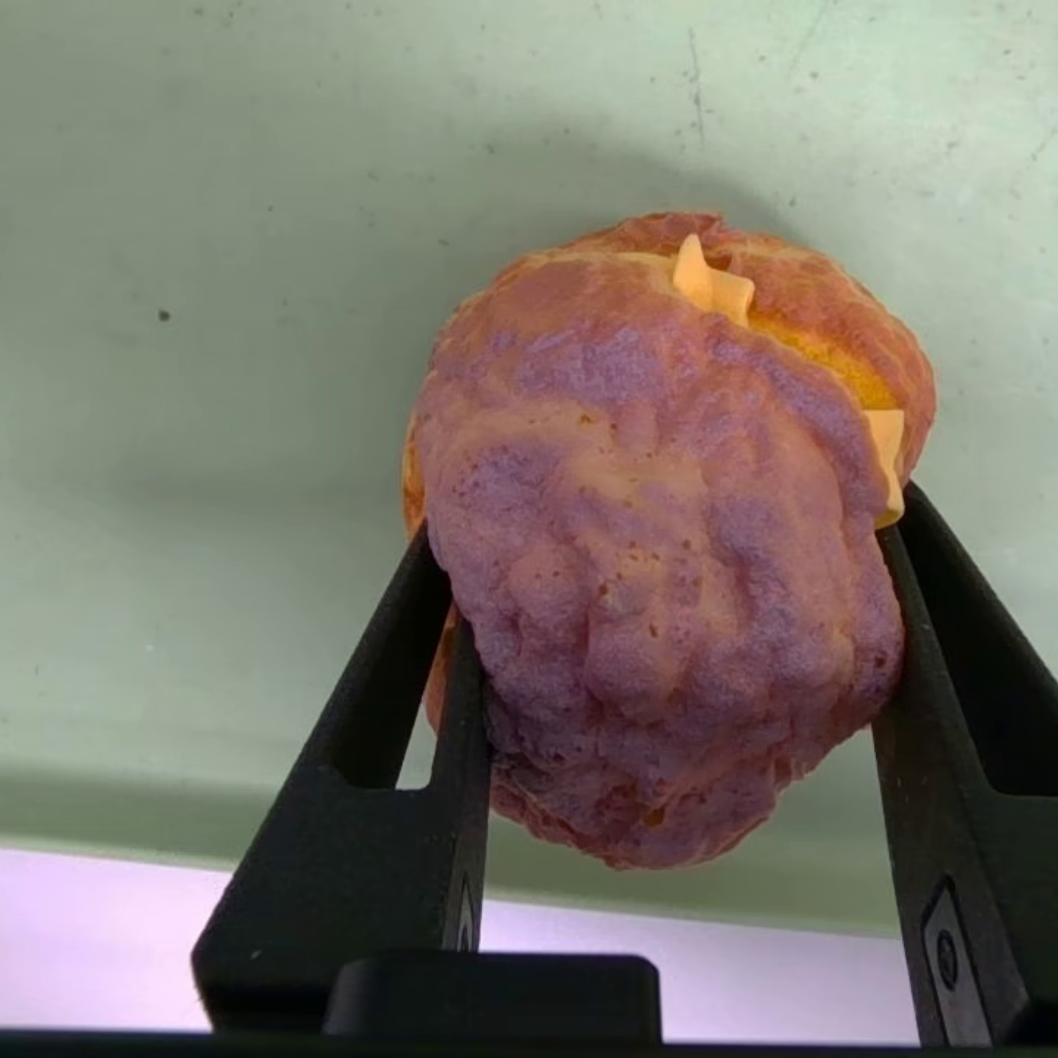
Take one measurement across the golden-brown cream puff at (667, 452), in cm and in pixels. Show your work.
Actual span ≈ 8.2 cm
Opposite edges: (613, 868), (699, 214)
Span in the image = √((699 − 613)² + (868 − 214)²) = 660 px
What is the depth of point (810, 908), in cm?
16.8
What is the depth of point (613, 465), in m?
0.096
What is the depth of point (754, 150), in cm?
12.6
